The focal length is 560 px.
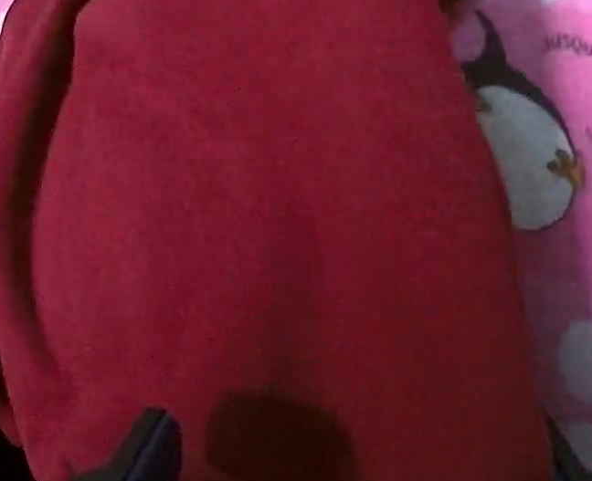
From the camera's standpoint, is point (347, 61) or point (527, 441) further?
point (347, 61)

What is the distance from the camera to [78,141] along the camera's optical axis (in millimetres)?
213

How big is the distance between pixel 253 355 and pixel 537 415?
7.1cm

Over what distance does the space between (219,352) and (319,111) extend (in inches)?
2.60

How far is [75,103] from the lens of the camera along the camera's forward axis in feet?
0.720

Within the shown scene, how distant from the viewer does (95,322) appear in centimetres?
19.0

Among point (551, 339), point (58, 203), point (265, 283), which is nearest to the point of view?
point (551, 339)

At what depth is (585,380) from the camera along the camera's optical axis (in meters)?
0.105

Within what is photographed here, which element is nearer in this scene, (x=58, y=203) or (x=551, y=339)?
(x=551, y=339)

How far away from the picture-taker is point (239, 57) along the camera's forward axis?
0.150 meters

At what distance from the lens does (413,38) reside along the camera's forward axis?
0.114 m

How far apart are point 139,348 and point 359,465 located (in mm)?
88

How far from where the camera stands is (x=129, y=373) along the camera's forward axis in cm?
17.5

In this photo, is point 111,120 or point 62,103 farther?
point 62,103

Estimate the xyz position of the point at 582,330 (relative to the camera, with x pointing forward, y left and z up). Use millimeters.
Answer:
(107, -61, -19)

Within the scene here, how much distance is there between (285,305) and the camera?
0.132m

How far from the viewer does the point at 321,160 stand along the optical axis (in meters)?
0.128

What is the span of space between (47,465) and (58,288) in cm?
7.1

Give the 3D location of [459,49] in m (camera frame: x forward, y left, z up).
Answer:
(0.142, -0.044, 0.053)

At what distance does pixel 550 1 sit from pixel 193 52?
0.105 m

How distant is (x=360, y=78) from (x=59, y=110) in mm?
170

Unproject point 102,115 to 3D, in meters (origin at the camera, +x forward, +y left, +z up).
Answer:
(0.199, 0.073, 0.047)

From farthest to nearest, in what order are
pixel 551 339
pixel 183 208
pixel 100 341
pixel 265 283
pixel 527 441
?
pixel 100 341 > pixel 183 208 > pixel 265 283 > pixel 551 339 > pixel 527 441
